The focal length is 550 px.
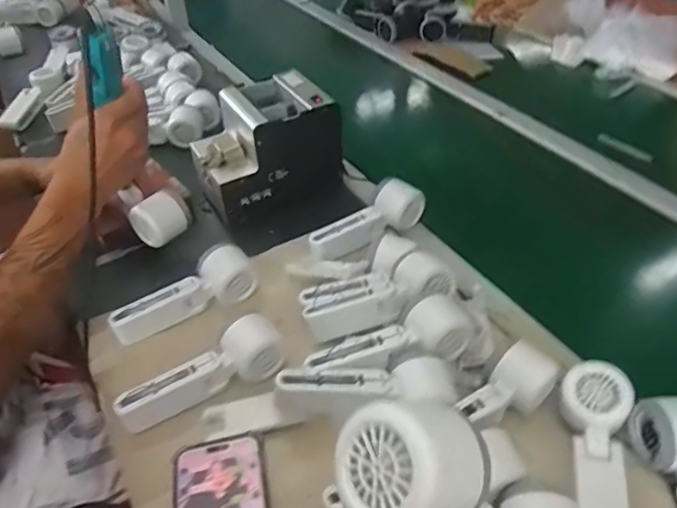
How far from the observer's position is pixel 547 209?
87.69 inches

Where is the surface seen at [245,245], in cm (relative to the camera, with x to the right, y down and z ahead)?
(-12.8, -1.1, 76.1)

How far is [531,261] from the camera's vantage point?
91.71 inches

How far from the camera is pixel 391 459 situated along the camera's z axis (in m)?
0.241

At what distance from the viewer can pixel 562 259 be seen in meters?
2.288

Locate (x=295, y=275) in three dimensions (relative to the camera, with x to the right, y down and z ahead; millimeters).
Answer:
(-53, 26, 682)

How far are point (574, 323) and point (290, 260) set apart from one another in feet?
6.285

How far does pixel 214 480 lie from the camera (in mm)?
475

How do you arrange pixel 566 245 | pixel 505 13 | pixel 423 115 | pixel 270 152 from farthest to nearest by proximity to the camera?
pixel 566 245 → pixel 423 115 → pixel 505 13 → pixel 270 152

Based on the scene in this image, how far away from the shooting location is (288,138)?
0.721 m

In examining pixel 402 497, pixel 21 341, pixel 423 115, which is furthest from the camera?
pixel 423 115

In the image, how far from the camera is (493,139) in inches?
83.75

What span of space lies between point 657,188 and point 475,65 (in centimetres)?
46.8

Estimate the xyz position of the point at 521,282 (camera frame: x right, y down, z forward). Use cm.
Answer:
(78.2, 12.3, 234.8)

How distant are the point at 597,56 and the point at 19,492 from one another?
4.088ft

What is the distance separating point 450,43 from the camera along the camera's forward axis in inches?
49.60

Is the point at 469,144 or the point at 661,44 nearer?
the point at 661,44

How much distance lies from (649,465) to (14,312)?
1.936ft

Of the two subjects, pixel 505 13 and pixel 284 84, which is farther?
pixel 505 13

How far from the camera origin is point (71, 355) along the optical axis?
2.853 ft

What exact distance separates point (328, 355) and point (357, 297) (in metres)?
0.092

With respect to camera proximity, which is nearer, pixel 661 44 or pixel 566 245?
pixel 661 44

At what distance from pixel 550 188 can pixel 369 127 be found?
2.525ft
